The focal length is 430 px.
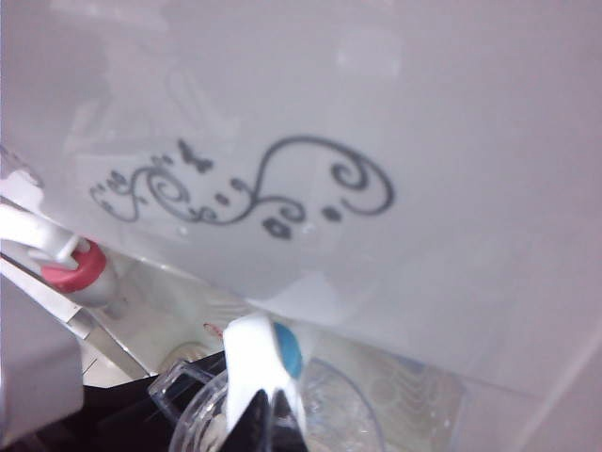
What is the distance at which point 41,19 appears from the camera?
0.238ft

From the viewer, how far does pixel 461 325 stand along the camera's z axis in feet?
0.255

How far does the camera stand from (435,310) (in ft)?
0.256

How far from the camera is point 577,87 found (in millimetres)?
43

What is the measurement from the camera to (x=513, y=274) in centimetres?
6.3

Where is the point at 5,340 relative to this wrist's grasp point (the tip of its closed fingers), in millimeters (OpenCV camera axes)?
(-66, -8, 11)

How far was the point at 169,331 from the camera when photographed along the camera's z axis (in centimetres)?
34.2

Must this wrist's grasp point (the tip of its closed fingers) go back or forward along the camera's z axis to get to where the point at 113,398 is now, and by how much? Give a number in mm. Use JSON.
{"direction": "forward", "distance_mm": 94}

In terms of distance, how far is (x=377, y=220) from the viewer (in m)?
0.068

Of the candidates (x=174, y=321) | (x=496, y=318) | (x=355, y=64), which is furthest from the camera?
(x=174, y=321)

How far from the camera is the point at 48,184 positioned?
125 millimetres

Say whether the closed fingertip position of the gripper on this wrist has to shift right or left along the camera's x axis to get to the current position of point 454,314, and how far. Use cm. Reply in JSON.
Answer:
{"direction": "right", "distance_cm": 3.5}

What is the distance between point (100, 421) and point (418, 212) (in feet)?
0.590

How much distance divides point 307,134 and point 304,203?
0.015 metres

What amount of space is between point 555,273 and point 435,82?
0.032 metres

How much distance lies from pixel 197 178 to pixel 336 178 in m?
0.032

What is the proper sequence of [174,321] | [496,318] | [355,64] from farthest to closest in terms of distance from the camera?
[174,321]
[496,318]
[355,64]

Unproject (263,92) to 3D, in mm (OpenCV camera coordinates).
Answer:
(-6, -19, 60)

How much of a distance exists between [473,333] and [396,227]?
0.027m

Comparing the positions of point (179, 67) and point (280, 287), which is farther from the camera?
point (280, 287)

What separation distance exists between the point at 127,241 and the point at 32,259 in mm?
90

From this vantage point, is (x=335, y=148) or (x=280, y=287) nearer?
(x=335, y=148)

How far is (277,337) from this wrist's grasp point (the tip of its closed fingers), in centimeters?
3.5

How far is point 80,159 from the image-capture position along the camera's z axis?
103 millimetres

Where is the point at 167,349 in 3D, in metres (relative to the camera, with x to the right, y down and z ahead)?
(-0.113, 0.102, 0.350)

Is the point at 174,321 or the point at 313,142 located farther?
the point at 174,321

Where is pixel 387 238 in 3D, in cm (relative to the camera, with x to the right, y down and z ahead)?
(1.3, 0.2, 7.0)
